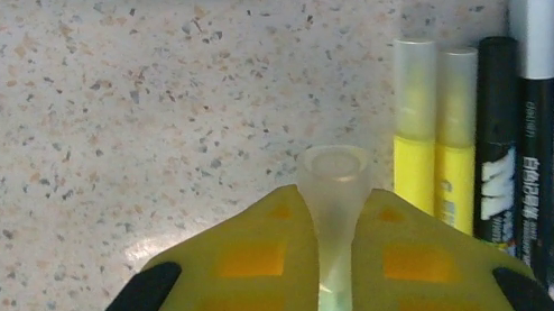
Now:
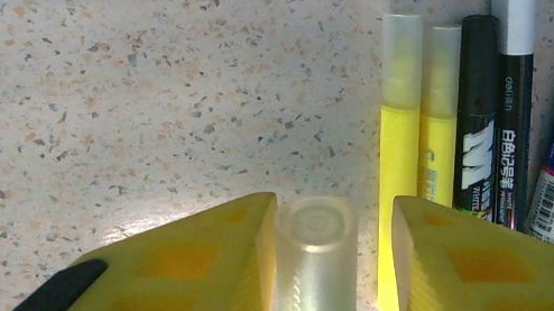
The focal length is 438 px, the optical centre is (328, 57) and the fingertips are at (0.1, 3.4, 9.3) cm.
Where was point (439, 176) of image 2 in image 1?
[456, 207]
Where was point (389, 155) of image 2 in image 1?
[404, 186]
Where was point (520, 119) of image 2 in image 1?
[543, 146]
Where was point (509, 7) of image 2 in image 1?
[529, 29]
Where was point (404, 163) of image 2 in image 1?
[419, 194]
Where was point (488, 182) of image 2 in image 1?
[510, 212]
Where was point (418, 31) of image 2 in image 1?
[431, 59]
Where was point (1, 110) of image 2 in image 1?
[5, 151]
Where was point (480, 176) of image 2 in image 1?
[501, 207]
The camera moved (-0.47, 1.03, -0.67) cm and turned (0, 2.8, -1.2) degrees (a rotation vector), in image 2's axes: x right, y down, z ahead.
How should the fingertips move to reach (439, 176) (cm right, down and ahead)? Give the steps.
Same point in image 1: (456, 207)
Lens distortion: small
With the camera's turn undone = (456, 207) rotated by (0, -2.8, 1.2) degrees = (430, 207)
Shift in y = 207 - 176 = 31 px
Pixels from centre = 207 - 57 = 150 px
Depth = (focal length · move down - pixels from centre · move ahead) / shift = (438 · 1.03 - 150 · (-0.67)) / 31 = (451.14 - (-100.5)) / 31 = 551.64 / 31 = 17.8 cm
Right of the camera = (x - centre x) · depth / focal length = (439 - 328) · 17.8 / 438 = 4.5 cm
Down from the camera = (y - centre y) · depth / focal length = (176 - 57) · 17.8 / 438 = 4.8 cm
Offset = (right, down, depth) - fingertips = (4.5, 4.8, 17.8) - (0.1, 3.4, 9.3) = (4.4, 1.4, 8.5) cm
Is that point where the fingertips would close? no
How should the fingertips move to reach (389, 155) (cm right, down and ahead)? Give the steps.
Same point in image 1: (404, 186)
Lens distortion: small
With the camera's turn undone = (404, 186) rotated by (0, -2.8, 1.2) degrees = (379, 186)
Shift in y = 186 - 155 = 31 px
Pixels from centre = 186 - 57 = 129 px
Depth = (focal length · move down - pixels from centre · move ahead) / shift = (438 · 1.03 - 129 · (-0.67)) / 31 = (451.14 - (-86.43)) / 31 = 537.57 / 31 = 17.3 cm
Right of the camera = (x - centre x) · depth / focal length = (389 - 328) · 17.3 / 438 = 2.4 cm
Down from the camera = (y - centre y) · depth / focal length = (155 - 57) · 17.3 / 438 = 3.9 cm
Offset = (right, down, depth) - fingertips = (2.4, 3.9, 17.3) - (0.1, 3.4, 9.3) = (2.3, 0.5, 8.0) cm
Is that point where the fingertips would close? no
